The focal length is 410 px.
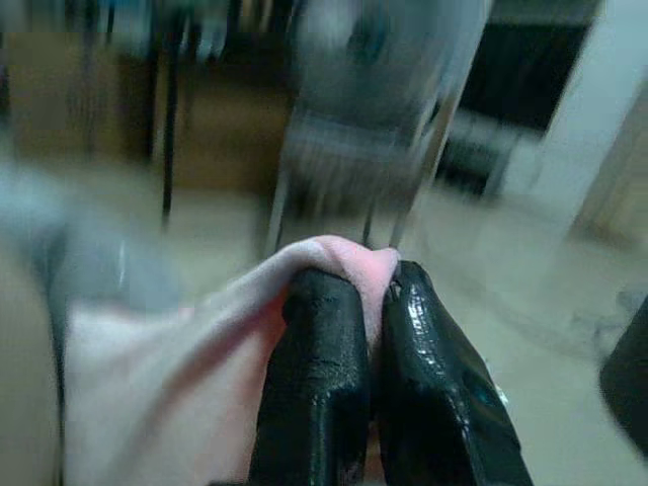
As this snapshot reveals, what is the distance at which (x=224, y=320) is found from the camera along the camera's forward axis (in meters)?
0.098

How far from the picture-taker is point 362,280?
0.259 ft

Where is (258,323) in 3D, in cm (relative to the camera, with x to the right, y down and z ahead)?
(-1.6, 1.8, 9.6)

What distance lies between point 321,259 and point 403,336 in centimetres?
2.4

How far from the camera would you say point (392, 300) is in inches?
3.01

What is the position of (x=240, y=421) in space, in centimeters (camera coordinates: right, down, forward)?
(-2.3, 4.6, 10.8)

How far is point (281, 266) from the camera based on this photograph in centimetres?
9.0

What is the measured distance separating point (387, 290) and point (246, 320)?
36 millimetres

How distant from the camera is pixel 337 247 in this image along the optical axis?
0.277 ft

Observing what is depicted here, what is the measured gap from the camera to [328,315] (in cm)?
6.8

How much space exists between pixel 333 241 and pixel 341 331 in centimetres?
2.6

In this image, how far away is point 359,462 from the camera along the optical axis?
0.208 ft

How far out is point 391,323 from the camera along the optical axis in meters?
0.072

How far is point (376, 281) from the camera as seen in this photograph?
3.15 inches

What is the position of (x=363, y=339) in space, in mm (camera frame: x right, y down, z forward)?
(6, 16, 69)
